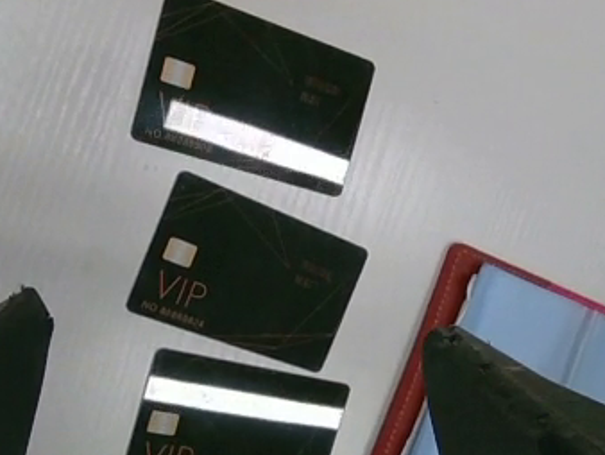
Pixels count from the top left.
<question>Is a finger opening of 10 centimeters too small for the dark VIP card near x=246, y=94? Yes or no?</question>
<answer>No</answer>
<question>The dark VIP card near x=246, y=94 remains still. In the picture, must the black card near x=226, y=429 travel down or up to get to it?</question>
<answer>Up</answer>
